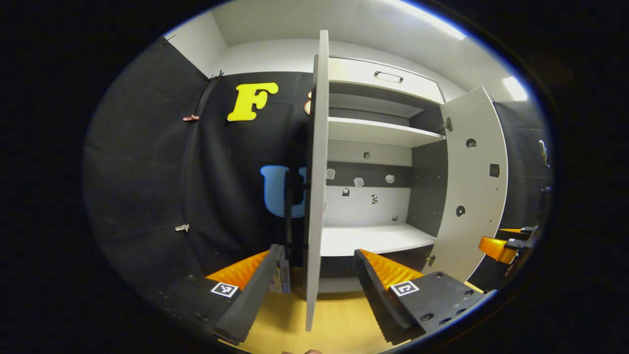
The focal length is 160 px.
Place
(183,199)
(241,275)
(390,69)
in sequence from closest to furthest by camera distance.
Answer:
(241,275) → (390,69) → (183,199)

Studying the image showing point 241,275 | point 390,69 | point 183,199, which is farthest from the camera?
point 183,199

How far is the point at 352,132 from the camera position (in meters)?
0.499

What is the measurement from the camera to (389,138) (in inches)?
20.50

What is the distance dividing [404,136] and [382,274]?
1.734ft

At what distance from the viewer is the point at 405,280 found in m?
0.070

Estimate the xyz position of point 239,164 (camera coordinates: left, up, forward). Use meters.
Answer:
(0.342, 0.079, 0.669)

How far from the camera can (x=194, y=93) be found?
1.860ft

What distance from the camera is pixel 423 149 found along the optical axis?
52.7 centimetres

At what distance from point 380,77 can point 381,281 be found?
538mm

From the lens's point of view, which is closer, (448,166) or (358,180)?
(448,166)

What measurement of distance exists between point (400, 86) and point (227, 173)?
0.797 meters

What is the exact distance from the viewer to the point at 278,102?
68.5 centimetres

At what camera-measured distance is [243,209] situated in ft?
2.177

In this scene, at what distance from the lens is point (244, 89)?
67.7 cm

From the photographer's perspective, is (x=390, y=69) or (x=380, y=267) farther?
(x=390, y=69)

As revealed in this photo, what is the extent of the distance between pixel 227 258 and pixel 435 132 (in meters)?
1.162

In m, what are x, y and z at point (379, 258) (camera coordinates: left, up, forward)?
(-0.057, -0.078, 0.112)

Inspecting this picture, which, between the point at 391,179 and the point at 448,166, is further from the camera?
the point at 391,179

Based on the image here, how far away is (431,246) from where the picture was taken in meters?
0.384

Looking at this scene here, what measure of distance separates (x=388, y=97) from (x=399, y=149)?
0.311 meters

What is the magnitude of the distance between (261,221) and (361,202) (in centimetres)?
46.0

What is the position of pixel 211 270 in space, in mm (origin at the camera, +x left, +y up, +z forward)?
(618, -625, 643)
